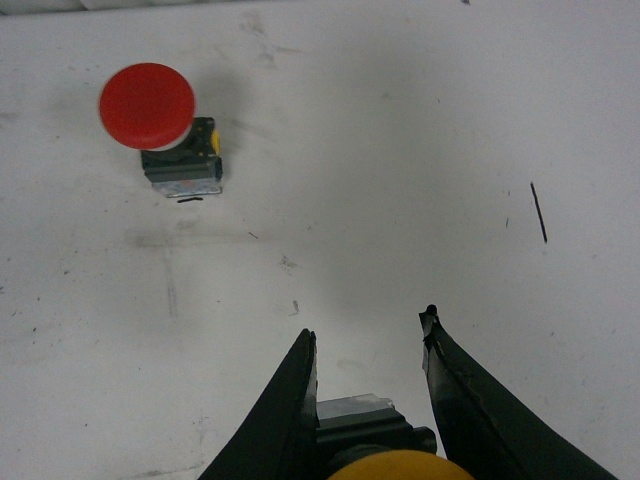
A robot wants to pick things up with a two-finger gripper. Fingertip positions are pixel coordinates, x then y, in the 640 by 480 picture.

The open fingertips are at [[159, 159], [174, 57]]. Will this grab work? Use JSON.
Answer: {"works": false, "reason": "finger_hits_object"}

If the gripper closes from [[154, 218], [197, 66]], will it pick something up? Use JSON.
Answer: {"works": true}

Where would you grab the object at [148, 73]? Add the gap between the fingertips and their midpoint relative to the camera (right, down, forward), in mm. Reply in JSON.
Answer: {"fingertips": [[111, 170], [222, 106]], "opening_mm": 61, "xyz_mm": [-74, -52, 192]}

